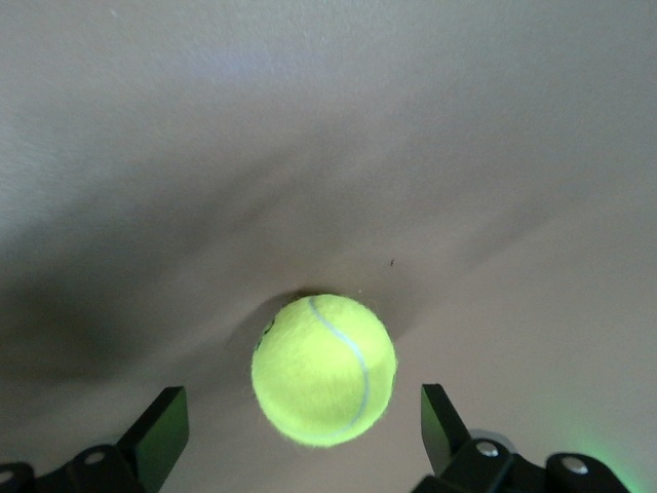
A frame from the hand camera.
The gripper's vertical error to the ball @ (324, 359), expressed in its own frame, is 1.3 centimeters up.
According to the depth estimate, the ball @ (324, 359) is 16.4 centimeters from the camera.
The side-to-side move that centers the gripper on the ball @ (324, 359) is 0.8 centimeters to the right.
